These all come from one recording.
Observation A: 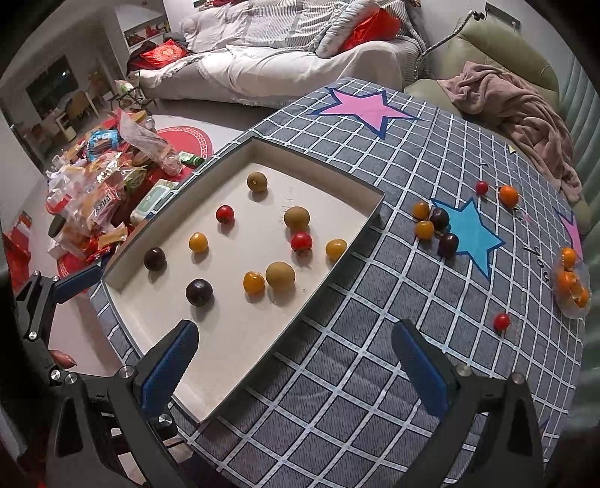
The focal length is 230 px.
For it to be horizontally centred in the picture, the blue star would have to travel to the left.
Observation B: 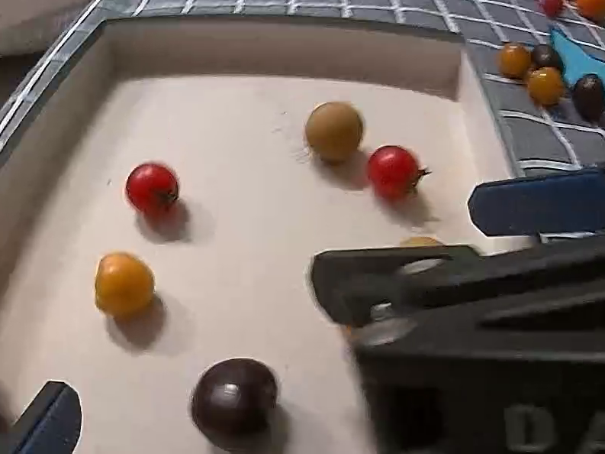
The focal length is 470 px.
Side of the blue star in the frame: right.
